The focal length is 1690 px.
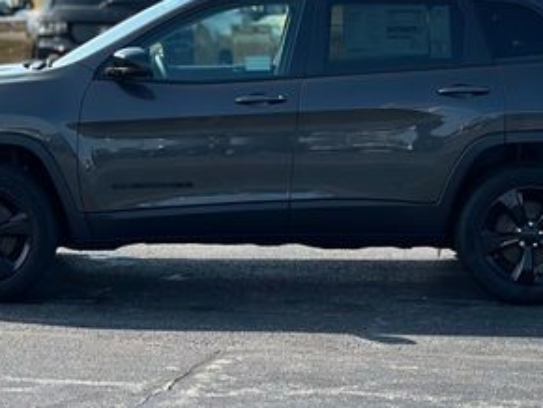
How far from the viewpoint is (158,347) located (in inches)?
298

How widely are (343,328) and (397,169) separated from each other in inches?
35.9

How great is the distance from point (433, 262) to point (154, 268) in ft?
5.30

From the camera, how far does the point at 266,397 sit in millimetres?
6668

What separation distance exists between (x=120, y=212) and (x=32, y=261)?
500 millimetres

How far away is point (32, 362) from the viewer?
23.8 feet

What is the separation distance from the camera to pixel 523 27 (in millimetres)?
8584

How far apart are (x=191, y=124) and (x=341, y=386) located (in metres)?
1.99

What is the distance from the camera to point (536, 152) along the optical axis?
871cm

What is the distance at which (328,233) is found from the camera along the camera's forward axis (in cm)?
845

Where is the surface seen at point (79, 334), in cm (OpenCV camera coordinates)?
(-89, 60, 784)

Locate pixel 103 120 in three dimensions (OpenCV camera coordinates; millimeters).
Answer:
(-830, -412, 8354)

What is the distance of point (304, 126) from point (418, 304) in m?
1.09

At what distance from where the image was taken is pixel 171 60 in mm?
8467

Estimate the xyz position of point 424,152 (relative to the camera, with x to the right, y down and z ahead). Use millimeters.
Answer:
(760, -257, 8422)

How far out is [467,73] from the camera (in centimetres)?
847

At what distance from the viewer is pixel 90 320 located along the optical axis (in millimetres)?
8137

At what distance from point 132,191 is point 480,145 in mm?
1754

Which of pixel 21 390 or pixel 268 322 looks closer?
pixel 21 390

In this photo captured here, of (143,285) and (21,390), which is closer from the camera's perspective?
(21,390)
